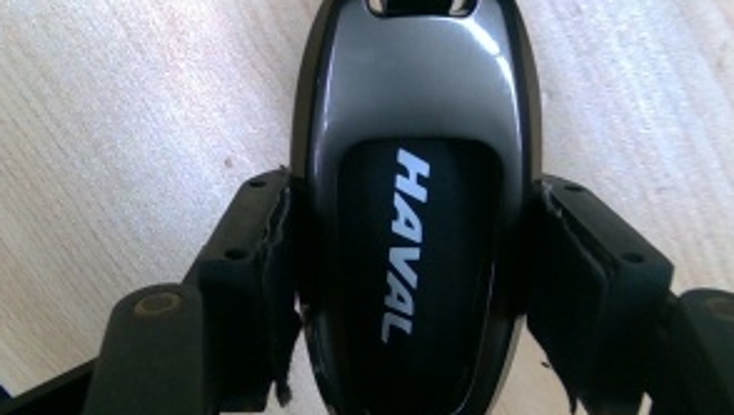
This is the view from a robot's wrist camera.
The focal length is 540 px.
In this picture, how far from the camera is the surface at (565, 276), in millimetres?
79 mm from the camera.
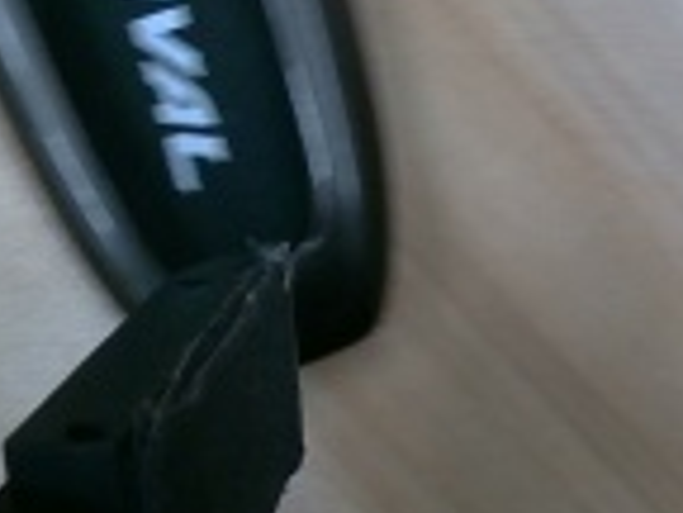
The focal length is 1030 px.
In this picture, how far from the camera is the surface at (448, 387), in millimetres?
136 mm from the camera.
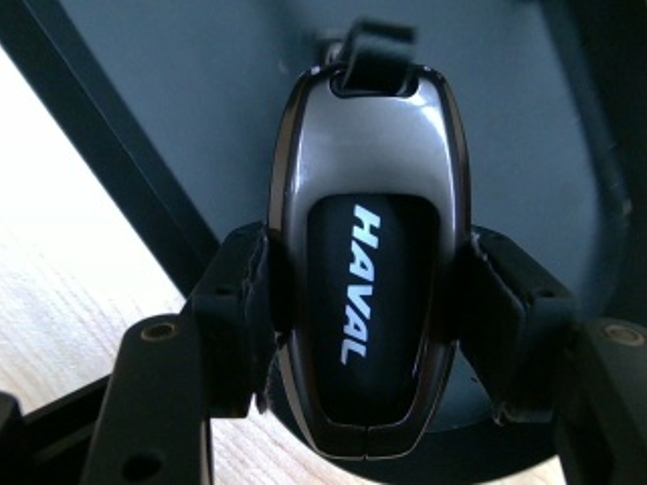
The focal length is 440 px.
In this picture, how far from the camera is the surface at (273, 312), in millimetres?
89 mm from the camera.
